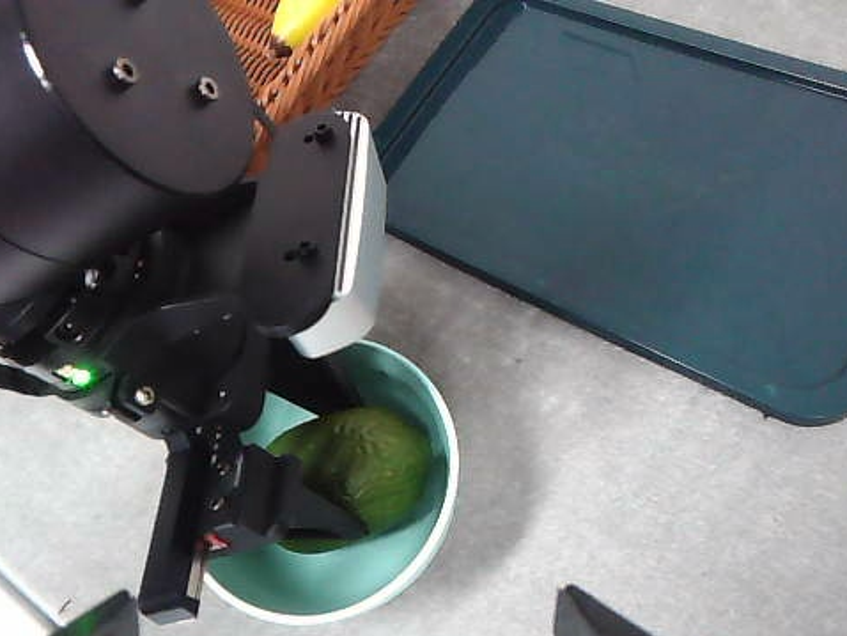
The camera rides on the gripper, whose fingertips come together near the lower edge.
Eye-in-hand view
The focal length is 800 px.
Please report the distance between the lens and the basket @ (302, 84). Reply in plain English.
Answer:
The basket is at a depth of 0.392 meters.
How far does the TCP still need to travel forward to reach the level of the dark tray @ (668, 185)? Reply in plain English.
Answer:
The dark tray lies ahead of the gripper tips, along the gripper axis, by 0.285 meters.
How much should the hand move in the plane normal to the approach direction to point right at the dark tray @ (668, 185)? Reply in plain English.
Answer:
The alignment correction needed for the dark tray @ (668, 185) in the end effector's frame is 0.151 meters right and 0.040 meters up.
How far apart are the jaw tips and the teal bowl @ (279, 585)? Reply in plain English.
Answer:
From the fingertips, the distance to the teal bowl comes to 0.213 meters.
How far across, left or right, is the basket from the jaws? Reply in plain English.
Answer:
The lateral shift required before the jaws line up with the basket is 0.021 meters left.
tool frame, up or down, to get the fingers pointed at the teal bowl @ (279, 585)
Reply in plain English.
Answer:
To aim directly at the teal bowl @ (279, 585), the end effector must shift, in its own frame, down.
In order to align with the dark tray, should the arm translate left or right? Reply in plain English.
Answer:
Aligning the TCP with the dark tray requires a shift to the right.
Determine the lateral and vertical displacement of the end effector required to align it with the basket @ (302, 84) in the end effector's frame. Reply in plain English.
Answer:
The sideways and vertical offset from the gripper's axis to the basket @ (302, 84) is 0.021 meters left and 0.085 meters up.
